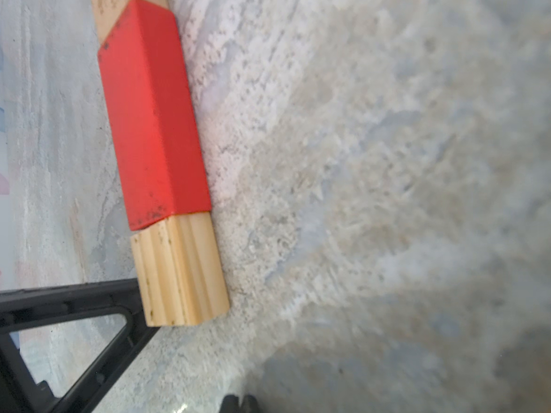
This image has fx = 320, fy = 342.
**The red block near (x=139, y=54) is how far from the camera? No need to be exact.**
0.09m or so.

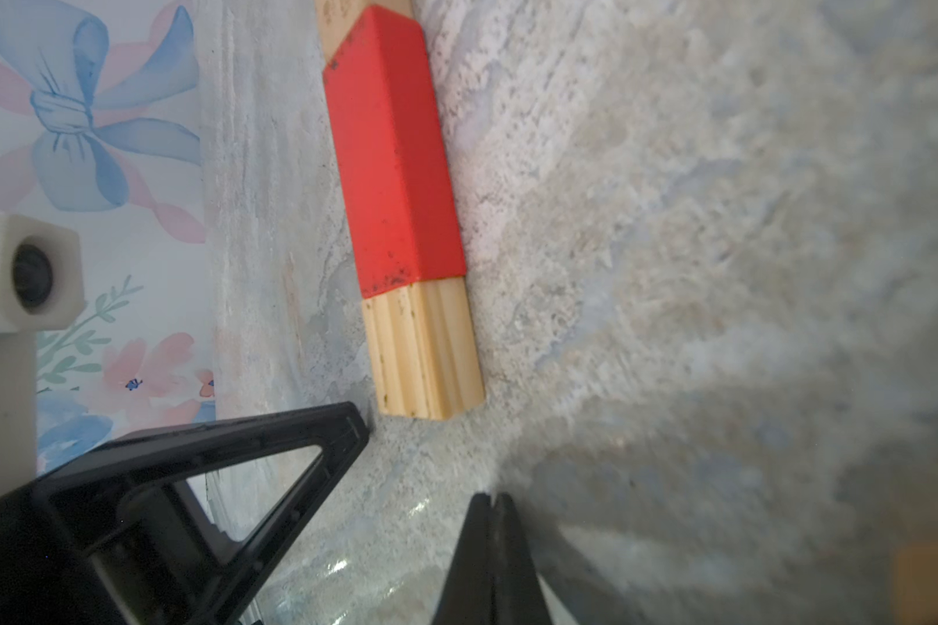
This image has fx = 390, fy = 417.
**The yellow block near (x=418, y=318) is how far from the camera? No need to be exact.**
0.09m or so.

